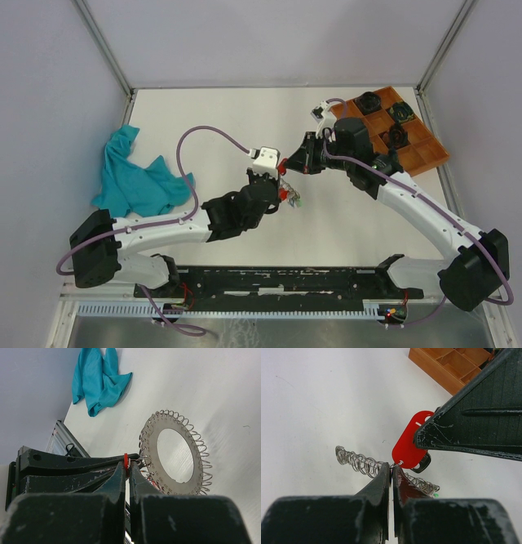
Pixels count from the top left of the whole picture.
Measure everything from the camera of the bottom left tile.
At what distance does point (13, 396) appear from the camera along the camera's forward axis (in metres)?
0.586

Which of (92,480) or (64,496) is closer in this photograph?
(64,496)

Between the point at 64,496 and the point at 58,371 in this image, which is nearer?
the point at 64,496

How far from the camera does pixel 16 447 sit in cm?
69.8

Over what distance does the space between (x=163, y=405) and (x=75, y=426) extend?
39.5cm

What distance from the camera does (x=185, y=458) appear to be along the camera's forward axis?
347mm

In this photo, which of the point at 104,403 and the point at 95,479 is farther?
the point at 104,403

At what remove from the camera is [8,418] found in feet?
2.020

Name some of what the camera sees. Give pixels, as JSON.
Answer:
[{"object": "keyring", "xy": [150, 439]}]

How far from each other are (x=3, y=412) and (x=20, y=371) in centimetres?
16.7

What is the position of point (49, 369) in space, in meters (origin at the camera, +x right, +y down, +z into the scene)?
(-0.313, -0.296, 0.609)

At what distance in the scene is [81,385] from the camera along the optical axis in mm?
591

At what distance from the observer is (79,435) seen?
0.622 m

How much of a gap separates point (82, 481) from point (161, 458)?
258 millimetres

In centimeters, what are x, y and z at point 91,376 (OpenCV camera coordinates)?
(-13.6, -24.5, 55.4)

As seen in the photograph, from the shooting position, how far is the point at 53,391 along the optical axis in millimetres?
663

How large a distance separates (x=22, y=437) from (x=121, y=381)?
51.5 cm

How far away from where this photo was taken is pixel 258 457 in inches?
10.53
